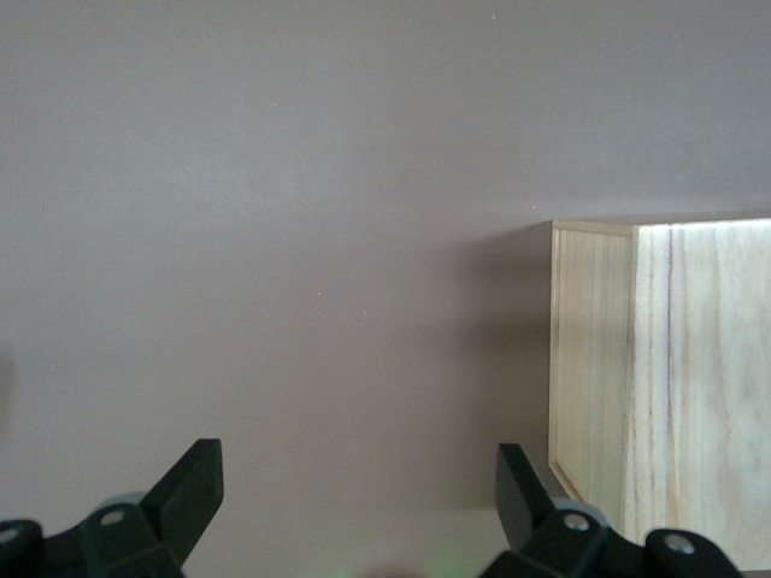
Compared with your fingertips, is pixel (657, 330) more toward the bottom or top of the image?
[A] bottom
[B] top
[B] top
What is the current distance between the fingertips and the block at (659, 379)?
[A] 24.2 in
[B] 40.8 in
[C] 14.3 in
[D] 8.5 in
[C] 14.3 in
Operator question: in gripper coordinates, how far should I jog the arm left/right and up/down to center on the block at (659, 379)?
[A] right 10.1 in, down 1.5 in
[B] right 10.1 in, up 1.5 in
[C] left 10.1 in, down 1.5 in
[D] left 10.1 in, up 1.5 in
[A] right 10.1 in, down 1.5 in
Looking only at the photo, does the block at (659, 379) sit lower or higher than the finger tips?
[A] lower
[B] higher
[B] higher
